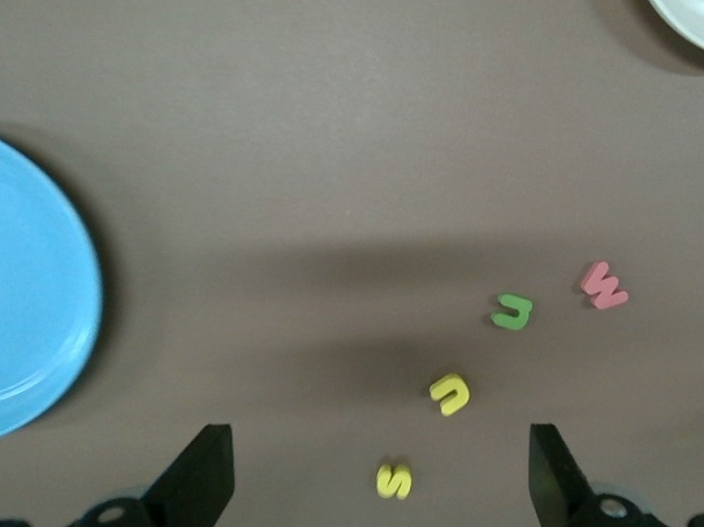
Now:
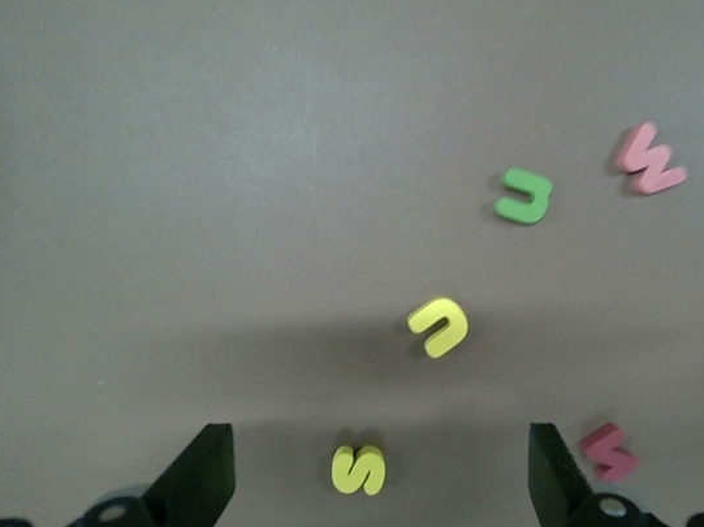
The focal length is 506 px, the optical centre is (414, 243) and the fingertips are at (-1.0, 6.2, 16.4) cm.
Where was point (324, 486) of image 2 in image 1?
[372, 491]
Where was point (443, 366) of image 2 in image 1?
[452, 419]
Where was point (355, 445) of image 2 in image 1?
[392, 464]
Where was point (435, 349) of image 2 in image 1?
[447, 409]
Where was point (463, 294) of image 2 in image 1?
[468, 372]
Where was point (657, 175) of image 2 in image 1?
[608, 296]
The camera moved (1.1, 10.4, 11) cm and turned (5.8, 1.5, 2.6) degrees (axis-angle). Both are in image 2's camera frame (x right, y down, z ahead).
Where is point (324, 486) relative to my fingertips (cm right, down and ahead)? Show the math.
In image 1: (372, 491)
Lens distortion: small
With the camera's turn undone = (372, 491) rotated by (-5.8, -1.5, -2.6) degrees = (369, 561)
Shift in y = 561 - 486 = 75 px
Pixels from centre = 561 - 243 = 318 px
Depth = (focal length · move down - pixels from centre · move ahead) / shift = (506 · 10.4 - 318 · 11) / 75 = (5262.4 - 3498) / 75 = 1764.4 / 75 = 23.5 cm
Right of the camera = (x - centre x) · depth / focal length = (324 - 414) · 23.5 / 506 = -4.2 cm
Down from the camera = (y - centre y) · depth / focal length = (486 - 243) · 23.5 / 506 = 11.3 cm
From the fingertips = (right, down, depth) - fingertips = (-4.2, 11.3, 23.5) - (-1.0, 6.2, 16.4) = (-3.2, 5.1, 7.1) cm
Between the fingers? no
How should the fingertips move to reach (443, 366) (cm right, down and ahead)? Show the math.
In image 1: (452, 419)
Lens distortion: small
With the camera's turn undone = (452, 419) rotated by (-5.8, -1.5, -2.6) degrees = (449, 477)
Shift in y = 477 - 366 = 111 px
Pixels from centre = 477 - 243 = 234 px
Depth = (focal length · move down - pixels from centre · move ahead) / shift = (506 · 10.4 - 234 · 11) / 111 = (5262.4 - 2574) / 111 = 2688.4 / 111 = 24.2 cm
Right of the camera = (x - centre x) · depth / focal length = (443 - 414) · 24.2 / 506 = 1.4 cm
Down from the camera = (y - centre y) · depth / focal length = (366 - 243) · 24.2 / 506 = 5.9 cm
From the fingertips = (right, down, depth) - fingertips = (1.4, 5.9, 24.2) - (-1.0, 6.2, 16.4) = (2.4, -0.3, 7.8) cm
Between the fingers? no
